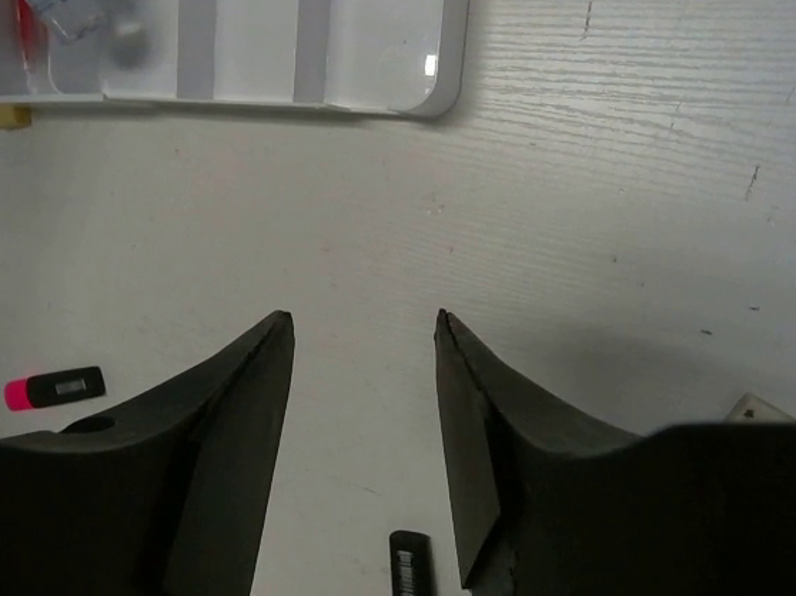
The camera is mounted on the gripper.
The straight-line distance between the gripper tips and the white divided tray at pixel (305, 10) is 21cm.
